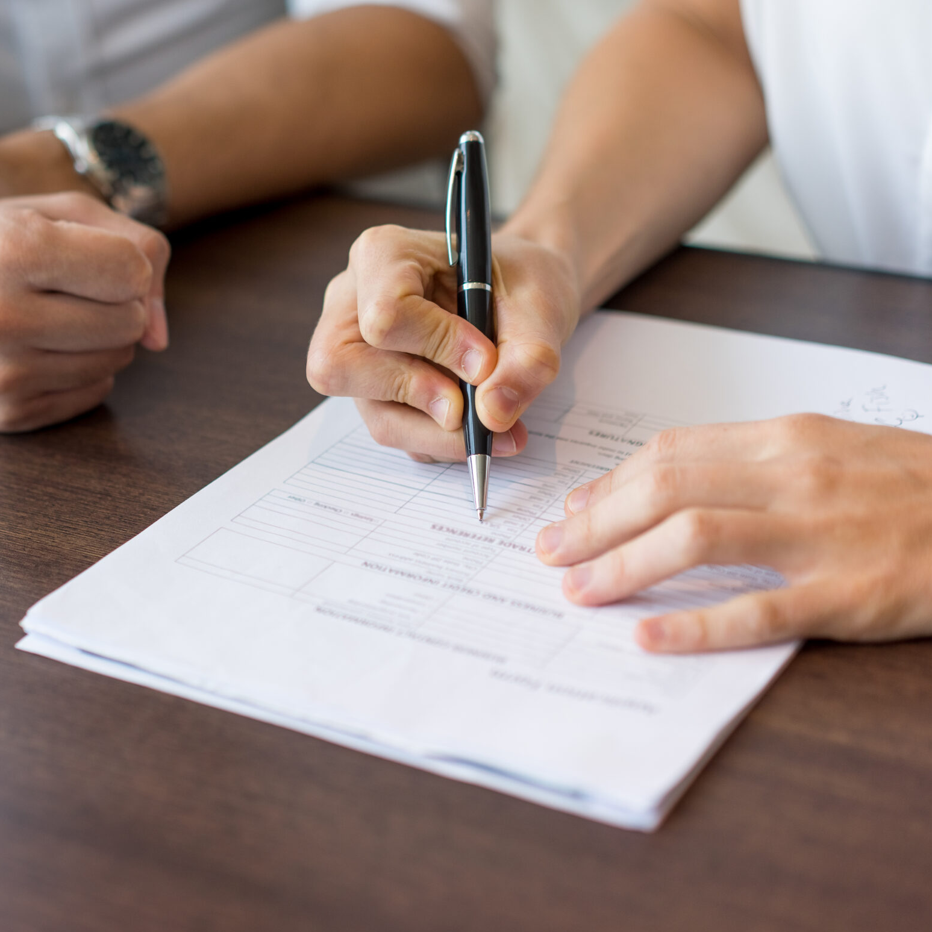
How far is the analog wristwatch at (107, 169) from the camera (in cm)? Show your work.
Edges: (50, 116), (159, 228)
Real size ≈ 6.4 cm
Size in the image = √((159 - 50)² + (228 - 116)²) = 156 px
Focal length ≈ 2350 px
Distance = focal length · real size / size in the image = 2350 · 6.4 / 156 = 96.4 cm
